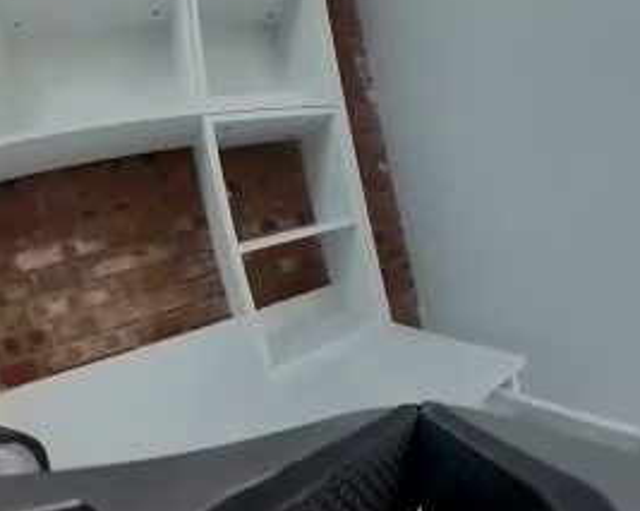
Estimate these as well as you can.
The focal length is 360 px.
- how far away is the spot at (607, 325) from the camera in this shot
Use cm. Tell me briefly.
- About 62.0cm.
- how far away is the spot at (523, 75) from the camera in this shot
Use cm. Tell me briefly.
- About 64.7cm.
- how far away is the spot at (149, 269) from the camera in this shot
Use cm. Tell me briefly.
- About 92.3cm.
- how far away is the spot at (161, 425) from the camera in this shot
Use cm. Tell me briefly.
- About 64.1cm.
- how far away is the spot at (109, 286) from the camera in this shot
Use cm. Tell me briefly.
- About 88.7cm.
- how far away is the spot at (504, 37) from the camera in this shot
Use cm. Tell me briefly.
- About 65.8cm.
- What's the depth to the spot at (272, 272)? Use cm. Answer in a sentence.
- I'd say 105.0cm.
- What's the spatial distance between the spot at (109, 286) and the spot at (272, 272)? Use cm. Tell me briefly.
- Approximately 42.0cm.
